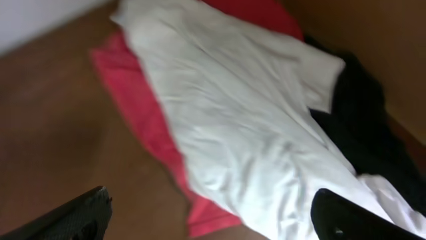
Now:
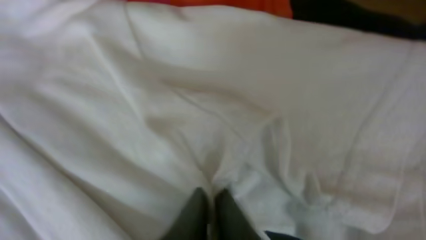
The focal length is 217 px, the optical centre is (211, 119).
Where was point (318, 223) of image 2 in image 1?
[303, 99]
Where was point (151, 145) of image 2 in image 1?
[260, 73]
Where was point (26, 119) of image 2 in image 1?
[216, 58]
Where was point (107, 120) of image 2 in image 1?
[245, 63]
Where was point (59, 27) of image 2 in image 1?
[219, 27]
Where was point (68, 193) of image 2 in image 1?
[236, 83]
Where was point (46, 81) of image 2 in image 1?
[219, 47]
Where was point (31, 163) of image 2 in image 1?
[222, 72]
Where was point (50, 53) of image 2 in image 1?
[217, 37]
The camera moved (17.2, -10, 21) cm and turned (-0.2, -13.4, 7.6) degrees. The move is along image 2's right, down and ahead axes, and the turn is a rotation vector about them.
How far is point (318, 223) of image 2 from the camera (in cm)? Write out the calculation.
Match in image 1: (303, 99)
Lens distortion: small
Corrected for the turn = (303, 99) rotated by (0.2, 13.4, -7.6) degrees = (366, 78)
Shift in y = 78 - 223 = -145 px
Pixels from centre = 78 - 119 = -41 px
Depth = (focal length * move down - pixels from centre * move ahead) / shift = (217 * (-10) - (-41) * 21) / (-145) = (-2170 - (-861)) / (-145) = -1309 / (-145) = 9.0 cm
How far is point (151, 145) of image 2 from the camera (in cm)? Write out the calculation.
Match in image 1: (260, 73)
Lens distortion: small
Corrected for the turn = (260, 73) rotated by (0.2, 13.4, -7.6) degrees = (310, 58)
Shift in x = 310 - 151 = 159 px
Pixels from centre = 310 - 211 = 99 px
Depth = (focal length * move right - pixels from centre * move ahead) / shift = (217 * 17.2 - 99 * 21) / 159 = (3732.4 - 2079) / 159 = 1653.4 / 159 = 10.4 cm
